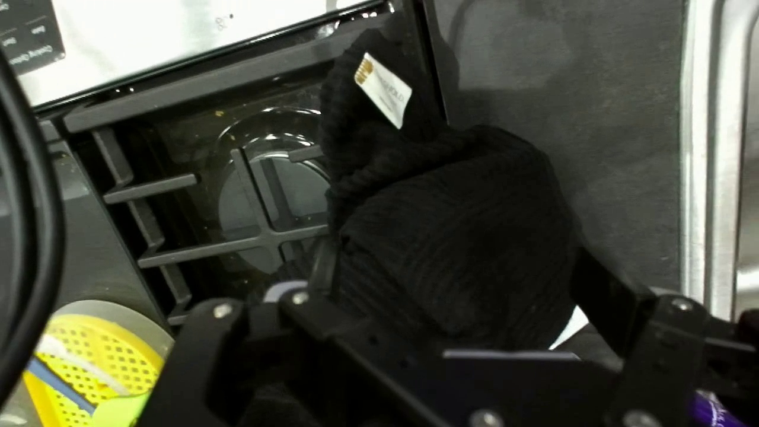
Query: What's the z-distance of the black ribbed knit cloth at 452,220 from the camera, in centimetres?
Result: 23.0 cm
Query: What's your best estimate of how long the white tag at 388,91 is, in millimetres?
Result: 38 mm
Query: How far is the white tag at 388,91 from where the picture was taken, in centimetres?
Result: 25.9 cm
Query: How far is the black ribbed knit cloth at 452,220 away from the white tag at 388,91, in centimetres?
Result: 8.8 cm
